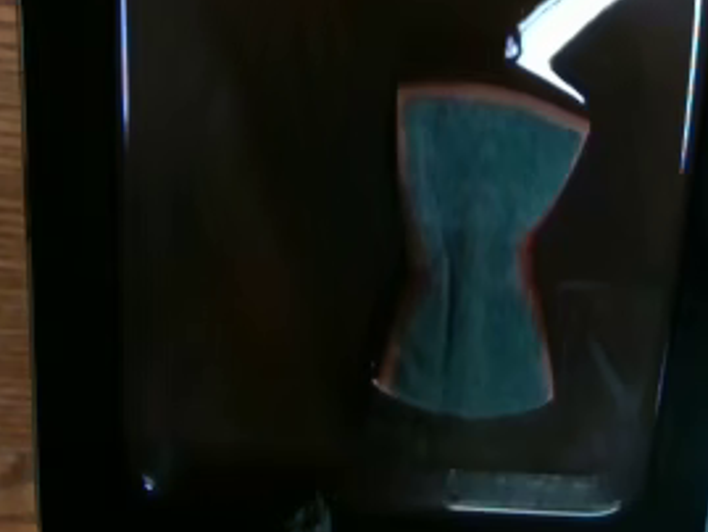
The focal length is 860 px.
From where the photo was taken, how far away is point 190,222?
27.0 centimetres

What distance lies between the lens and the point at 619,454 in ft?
0.899

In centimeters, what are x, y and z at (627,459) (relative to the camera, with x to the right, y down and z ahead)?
(9.0, 6.4, 27.4)

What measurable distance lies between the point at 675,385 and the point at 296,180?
0.437 feet

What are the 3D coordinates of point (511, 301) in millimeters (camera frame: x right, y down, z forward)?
(45, 10, 240)

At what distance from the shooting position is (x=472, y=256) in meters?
0.236

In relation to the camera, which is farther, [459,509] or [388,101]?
[459,509]

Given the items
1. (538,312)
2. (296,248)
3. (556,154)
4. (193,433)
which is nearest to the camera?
(556,154)

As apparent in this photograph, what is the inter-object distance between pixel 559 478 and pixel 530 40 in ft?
0.465

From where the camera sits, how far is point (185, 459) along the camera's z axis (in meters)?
0.292

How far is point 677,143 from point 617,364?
0.240ft

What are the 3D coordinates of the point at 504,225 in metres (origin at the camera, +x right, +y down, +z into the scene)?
(0.041, -0.011, 0.232)

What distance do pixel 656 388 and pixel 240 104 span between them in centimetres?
15.6

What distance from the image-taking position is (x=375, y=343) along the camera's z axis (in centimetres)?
27.4

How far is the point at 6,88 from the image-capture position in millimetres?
269

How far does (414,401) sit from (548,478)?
6.3 cm

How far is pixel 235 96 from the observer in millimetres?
258

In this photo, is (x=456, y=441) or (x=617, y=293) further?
(x=456, y=441)

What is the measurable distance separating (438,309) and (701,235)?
3.25 inches

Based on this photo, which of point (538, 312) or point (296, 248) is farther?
point (296, 248)

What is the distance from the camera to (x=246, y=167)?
263 millimetres

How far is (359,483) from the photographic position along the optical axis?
28.8 centimetres

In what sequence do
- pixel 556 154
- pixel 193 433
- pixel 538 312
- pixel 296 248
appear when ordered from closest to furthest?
pixel 556 154 → pixel 538 312 → pixel 296 248 → pixel 193 433
